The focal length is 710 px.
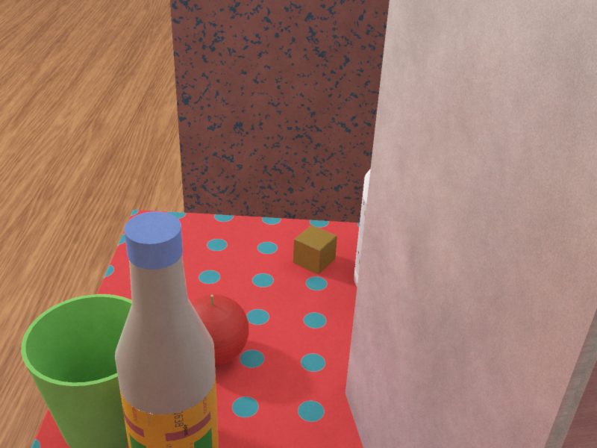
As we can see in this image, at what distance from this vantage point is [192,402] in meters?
0.426

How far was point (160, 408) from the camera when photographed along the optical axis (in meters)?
0.419

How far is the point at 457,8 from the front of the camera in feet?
1.032

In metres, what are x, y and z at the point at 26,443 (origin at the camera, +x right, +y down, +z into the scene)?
(-0.495, 0.400, 1.287)

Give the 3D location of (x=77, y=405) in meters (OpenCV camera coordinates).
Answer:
(-0.150, 0.123, 0.482)

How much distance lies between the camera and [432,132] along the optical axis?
355 mm

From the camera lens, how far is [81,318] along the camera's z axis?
543mm

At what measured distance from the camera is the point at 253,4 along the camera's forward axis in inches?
38.32

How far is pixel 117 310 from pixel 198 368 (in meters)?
0.150

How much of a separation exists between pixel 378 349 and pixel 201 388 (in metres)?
0.127

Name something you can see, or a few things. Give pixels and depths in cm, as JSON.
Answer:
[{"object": "bottle", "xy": [164, 345], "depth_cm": 40.2}, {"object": "block", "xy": [315, 249], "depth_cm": 70.0}, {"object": "cup", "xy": [80, 356], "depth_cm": 55.5}]

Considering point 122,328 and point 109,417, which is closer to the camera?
point 109,417

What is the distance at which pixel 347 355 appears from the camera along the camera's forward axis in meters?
0.626

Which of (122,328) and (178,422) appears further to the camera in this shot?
(122,328)

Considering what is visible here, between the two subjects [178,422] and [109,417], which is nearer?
[178,422]

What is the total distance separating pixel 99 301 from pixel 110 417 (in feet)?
0.294

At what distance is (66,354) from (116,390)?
0.084 m

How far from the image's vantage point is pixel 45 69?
2.634 metres
